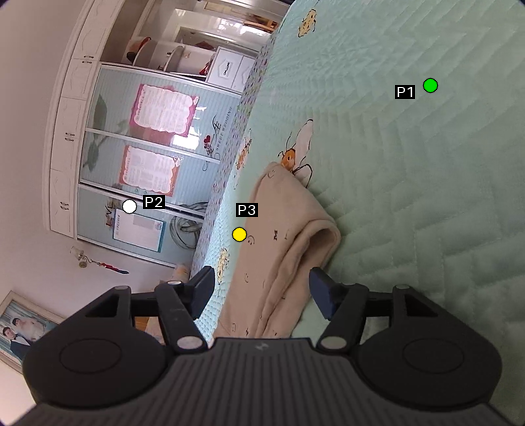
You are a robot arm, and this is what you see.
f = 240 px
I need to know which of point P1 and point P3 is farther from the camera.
Probably point P3.
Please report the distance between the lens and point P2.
Close to 2.41 m.
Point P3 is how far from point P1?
roughly 0.38 m
